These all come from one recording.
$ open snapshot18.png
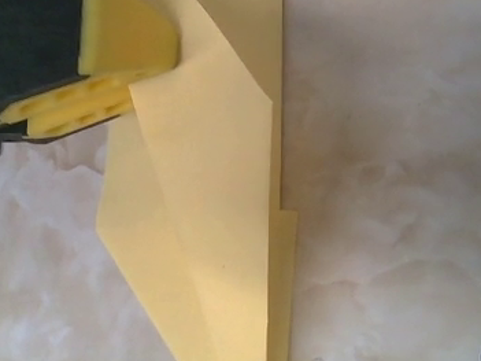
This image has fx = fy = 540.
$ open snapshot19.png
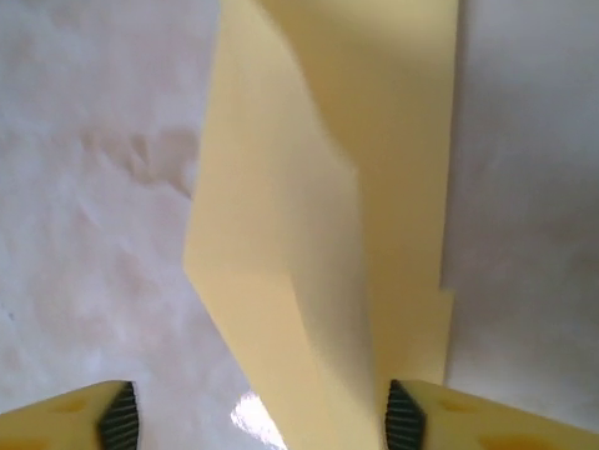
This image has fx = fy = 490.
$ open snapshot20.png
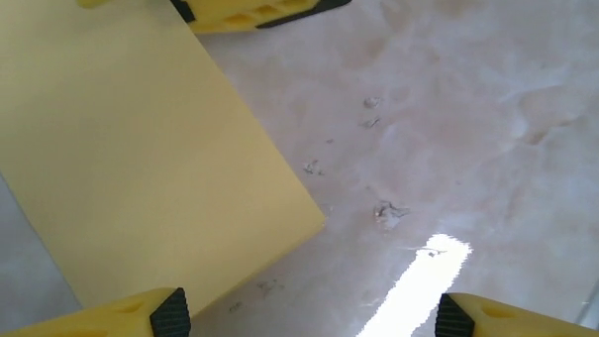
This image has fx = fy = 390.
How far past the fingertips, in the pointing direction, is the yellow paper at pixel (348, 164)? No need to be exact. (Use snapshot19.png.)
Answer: 80 mm.
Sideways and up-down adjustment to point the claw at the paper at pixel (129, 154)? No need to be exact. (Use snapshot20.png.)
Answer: Left: 80 mm / up: 3 mm.
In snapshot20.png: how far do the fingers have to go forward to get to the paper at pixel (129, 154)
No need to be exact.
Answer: 83 mm.
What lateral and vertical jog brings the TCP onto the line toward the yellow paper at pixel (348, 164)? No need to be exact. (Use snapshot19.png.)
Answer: Right: 28 mm / up: 20 mm.
